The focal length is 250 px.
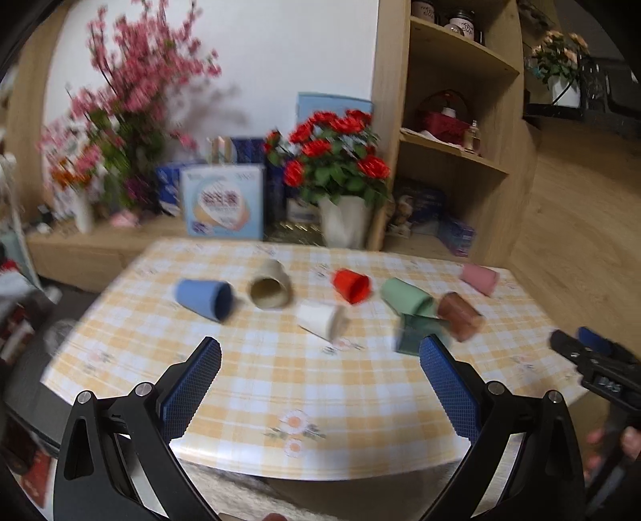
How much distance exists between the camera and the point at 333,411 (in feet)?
0.966

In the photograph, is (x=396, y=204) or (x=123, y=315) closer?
(x=123, y=315)

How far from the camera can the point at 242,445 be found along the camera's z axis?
0.764 feet

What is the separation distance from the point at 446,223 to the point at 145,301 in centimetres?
105.0

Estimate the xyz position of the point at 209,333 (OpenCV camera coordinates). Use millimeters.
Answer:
(-192, 117, 391)

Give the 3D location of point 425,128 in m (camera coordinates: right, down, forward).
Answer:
(0.388, -0.505, 0.742)

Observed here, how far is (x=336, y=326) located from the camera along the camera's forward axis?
41.8 centimetres

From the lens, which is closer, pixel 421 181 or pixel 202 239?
pixel 202 239

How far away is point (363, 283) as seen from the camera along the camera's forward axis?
0.518 metres

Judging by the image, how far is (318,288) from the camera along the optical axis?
54.9cm

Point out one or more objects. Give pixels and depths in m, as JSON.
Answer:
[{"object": "white cup", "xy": [322, 320], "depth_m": 0.384}]

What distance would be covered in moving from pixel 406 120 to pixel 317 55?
17.52 inches

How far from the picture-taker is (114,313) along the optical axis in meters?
0.377

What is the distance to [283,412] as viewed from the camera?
0.937ft

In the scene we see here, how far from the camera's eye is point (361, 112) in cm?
56.6

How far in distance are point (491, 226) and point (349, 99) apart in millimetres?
676

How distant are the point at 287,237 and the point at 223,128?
562mm

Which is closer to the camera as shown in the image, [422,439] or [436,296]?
[422,439]
